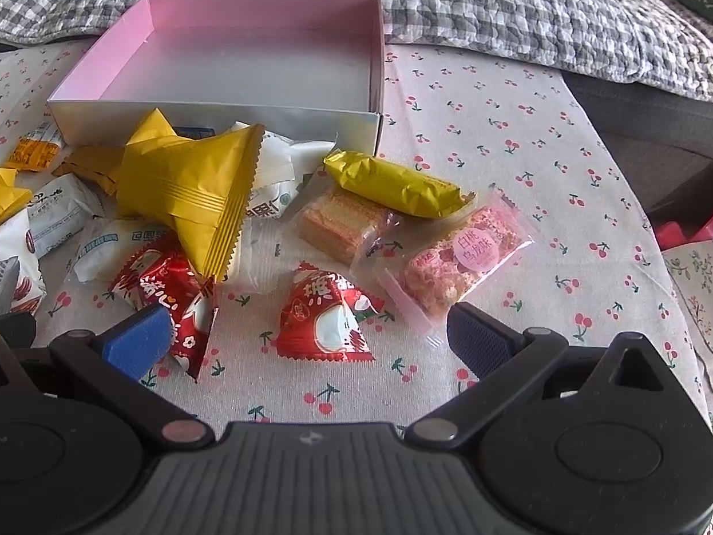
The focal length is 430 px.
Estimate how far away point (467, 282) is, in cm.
20.3
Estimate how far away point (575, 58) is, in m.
0.387
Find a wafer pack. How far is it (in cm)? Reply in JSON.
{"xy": [341, 219], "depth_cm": 23.4}
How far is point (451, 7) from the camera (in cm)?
39.5
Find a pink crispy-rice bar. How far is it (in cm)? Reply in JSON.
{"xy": [460, 259], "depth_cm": 20.9}
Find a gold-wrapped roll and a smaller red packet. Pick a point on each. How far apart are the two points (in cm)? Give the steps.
Gold-wrapped roll: at (392, 185), depth ~ 22.6 cm
Smaller red packet: at (326, 323), depth ~ 17.6 cm
Gap in the image plane ~ 7.2 cm
Depth gap = 22.6 - 17.6 = 5.0 cm
Total distance = sqrt(gap in the image plane**2 + depth gap**2) = sqrt(7.2**2 + 5.0**2) = 8.8 cm
